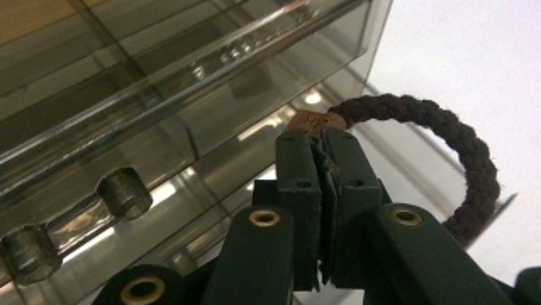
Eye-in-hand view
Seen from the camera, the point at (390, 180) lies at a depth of 19.6 centimetres.
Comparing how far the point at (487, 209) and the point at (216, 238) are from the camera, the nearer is the point at (487, 209).
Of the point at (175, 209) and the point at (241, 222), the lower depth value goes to the point at (241, 222).
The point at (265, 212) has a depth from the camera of 7.3 centimetres.
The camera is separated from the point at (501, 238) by 18.0 centimetres.
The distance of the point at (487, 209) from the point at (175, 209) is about 13.9 centimetres.
